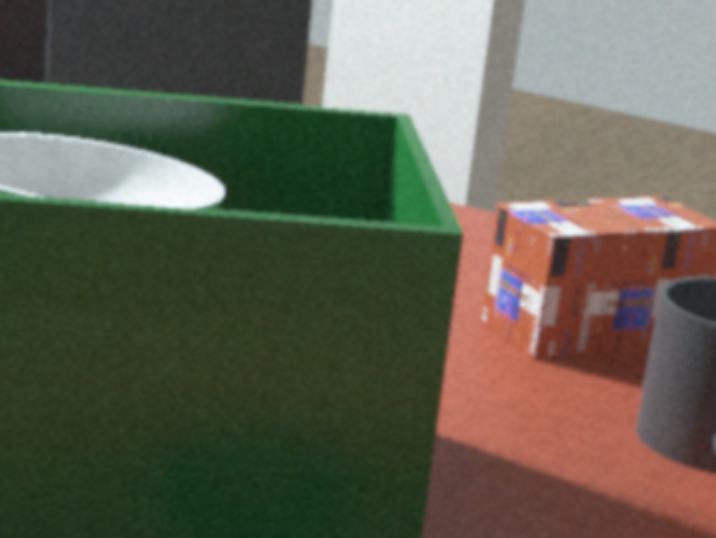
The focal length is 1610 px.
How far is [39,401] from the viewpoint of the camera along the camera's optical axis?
668 millimetres

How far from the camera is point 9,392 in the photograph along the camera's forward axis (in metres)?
0.665

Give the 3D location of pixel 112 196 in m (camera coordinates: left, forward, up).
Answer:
(0.121, 0.796, 0.036)

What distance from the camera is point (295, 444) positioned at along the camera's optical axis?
2.243ft

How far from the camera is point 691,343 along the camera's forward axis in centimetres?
86.1

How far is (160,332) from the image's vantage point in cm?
66.2

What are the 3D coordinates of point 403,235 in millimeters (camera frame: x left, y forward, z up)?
(-18, 656, 13)

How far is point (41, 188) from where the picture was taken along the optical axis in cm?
78.9

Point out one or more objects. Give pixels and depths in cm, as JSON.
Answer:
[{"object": "box", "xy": [592, 272], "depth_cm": 99.6}]

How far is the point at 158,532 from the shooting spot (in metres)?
0.693

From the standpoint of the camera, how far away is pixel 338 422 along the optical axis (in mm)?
682
